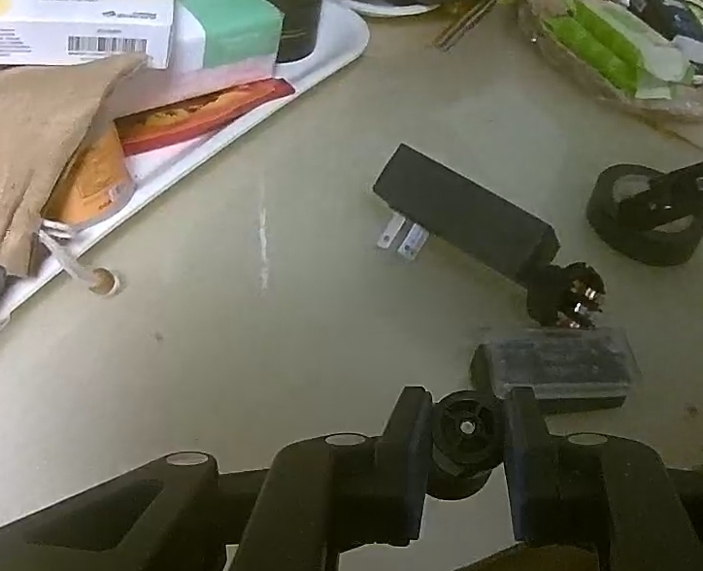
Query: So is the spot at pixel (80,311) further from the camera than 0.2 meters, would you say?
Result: yes
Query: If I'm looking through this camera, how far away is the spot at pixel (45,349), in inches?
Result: Its depth is about 12.1 inches.
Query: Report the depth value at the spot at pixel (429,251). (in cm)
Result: I'd say 37.6 centimeters.
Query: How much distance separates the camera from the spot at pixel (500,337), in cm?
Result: It's about 31.1 centimeters away.
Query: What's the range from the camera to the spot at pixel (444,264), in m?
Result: The depth is 0.370 meters.
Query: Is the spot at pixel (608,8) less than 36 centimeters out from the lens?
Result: no
